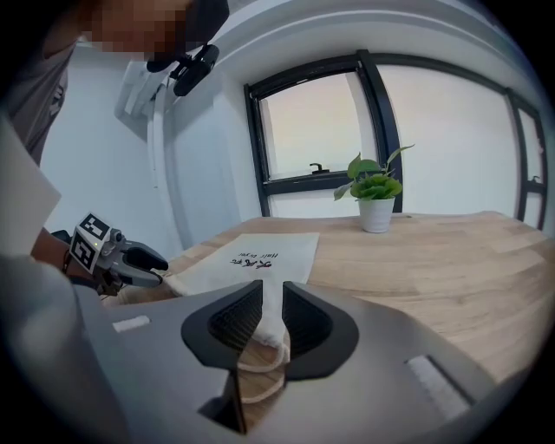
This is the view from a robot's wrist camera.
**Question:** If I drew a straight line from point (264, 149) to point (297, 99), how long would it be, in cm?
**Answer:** Just about 44.1 centimetres.

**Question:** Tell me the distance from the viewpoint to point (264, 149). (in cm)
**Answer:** 91.5 centimetres, roughly.

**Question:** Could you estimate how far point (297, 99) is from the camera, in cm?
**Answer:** About 72.5 centimetres from the camera.

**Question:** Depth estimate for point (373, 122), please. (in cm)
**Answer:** Roughly 58.1 centimetres from the viewpoint.

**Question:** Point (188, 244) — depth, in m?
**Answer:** 1.196 metres from the camera.

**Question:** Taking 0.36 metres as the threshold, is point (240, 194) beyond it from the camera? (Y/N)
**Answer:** Y

